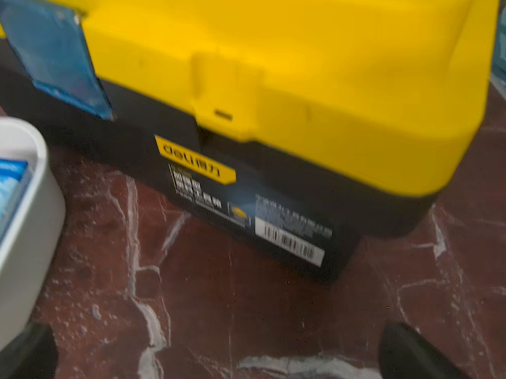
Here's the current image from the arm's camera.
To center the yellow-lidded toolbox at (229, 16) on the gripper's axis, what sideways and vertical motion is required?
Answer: right by 0.004 m, up by 0.072 m
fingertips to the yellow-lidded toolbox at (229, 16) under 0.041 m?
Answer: no
